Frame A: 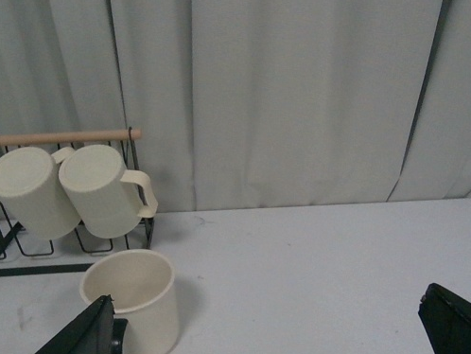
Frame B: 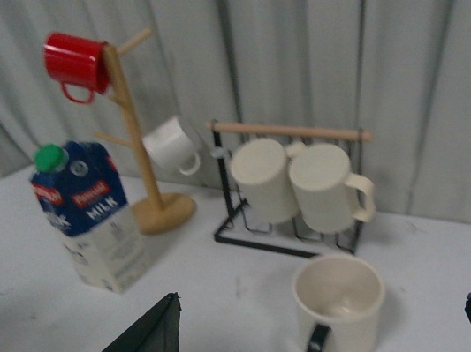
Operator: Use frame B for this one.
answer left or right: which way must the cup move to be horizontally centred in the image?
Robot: left
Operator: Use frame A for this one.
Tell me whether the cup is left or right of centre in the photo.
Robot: left
